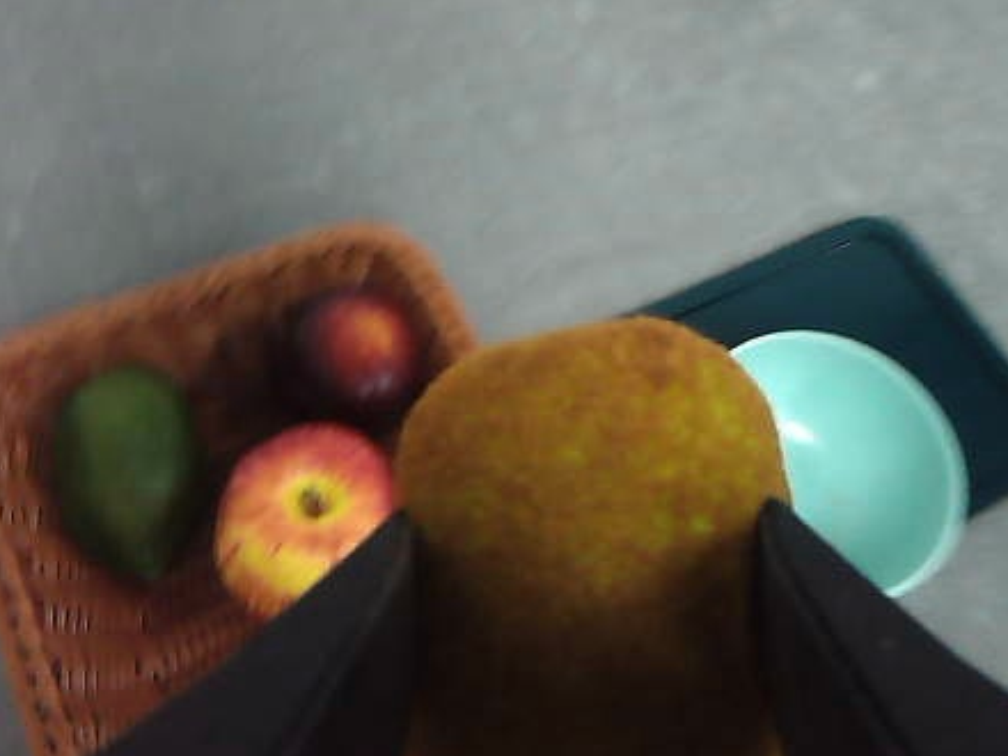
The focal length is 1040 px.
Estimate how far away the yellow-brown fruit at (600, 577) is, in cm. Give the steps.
Actual size ~ 3.5 cm
Edge pixels: (427, 577), (747, 577)
Size in the image = 747 - 427 = 320 px
Distance from the camera = focal length * actual size / size in the image = 1040 * 3.5 / 320 = 11.4 cm
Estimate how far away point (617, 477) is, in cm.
11.2
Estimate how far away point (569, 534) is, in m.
0.109
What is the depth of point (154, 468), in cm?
39.4
